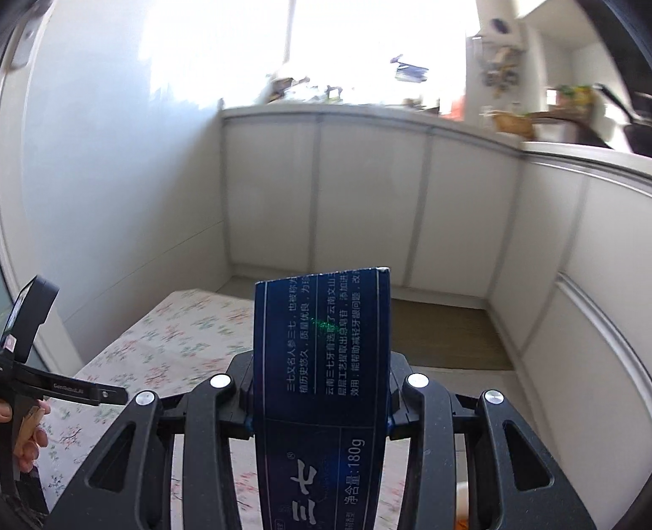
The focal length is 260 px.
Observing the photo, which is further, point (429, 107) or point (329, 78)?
point (329, 78)

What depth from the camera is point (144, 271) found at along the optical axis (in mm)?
642

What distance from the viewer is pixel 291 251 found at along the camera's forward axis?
3.551ft

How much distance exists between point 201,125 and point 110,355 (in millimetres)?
797

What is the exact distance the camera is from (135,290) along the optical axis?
1.988 ft

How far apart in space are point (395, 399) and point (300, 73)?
1.720m

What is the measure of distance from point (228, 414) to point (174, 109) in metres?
0.889

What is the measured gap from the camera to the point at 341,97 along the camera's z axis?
1299 mm

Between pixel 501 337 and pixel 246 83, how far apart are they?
1596 millimetres

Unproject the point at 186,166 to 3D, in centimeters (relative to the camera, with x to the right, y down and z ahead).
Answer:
(-47.6, -33.9, 75.3)

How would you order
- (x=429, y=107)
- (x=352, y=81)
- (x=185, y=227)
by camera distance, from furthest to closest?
(x=352, y=81) → (x=429, y=107) → (x=185, y=227)

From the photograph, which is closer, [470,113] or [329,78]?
[470,113]

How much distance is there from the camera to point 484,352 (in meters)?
0.804

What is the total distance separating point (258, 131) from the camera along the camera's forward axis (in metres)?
0.890

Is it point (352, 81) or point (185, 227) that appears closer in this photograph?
point (185, 227)

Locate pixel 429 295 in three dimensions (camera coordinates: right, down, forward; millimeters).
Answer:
(446, 131, 1057)

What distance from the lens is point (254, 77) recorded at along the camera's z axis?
1022 millimetres

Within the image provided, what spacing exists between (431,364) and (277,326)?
2.765 feet

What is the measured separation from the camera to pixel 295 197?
0.977 m

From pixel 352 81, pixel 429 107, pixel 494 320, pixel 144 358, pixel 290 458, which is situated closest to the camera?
pixel 290 458

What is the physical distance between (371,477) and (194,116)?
3.271 feet

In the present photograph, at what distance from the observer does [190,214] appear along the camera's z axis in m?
0.828

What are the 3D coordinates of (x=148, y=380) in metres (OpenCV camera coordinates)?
(-0.311, 0.202, 0.346)
